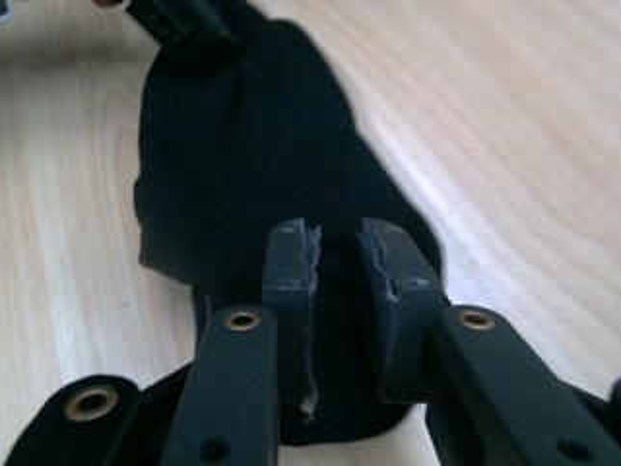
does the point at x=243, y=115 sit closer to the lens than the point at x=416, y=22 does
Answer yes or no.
Yes.
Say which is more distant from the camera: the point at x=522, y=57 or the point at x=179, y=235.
The point at x=522, y=57.
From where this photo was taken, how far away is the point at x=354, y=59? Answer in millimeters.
Approximately 191 mm.
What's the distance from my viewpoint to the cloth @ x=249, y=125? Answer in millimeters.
Approximately 167 mm.
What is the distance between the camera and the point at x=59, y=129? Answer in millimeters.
Approximately 198 mm.
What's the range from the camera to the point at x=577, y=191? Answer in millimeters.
Approximately 147 mm.
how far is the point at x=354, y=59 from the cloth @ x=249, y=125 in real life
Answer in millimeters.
Approximately 62 mm.
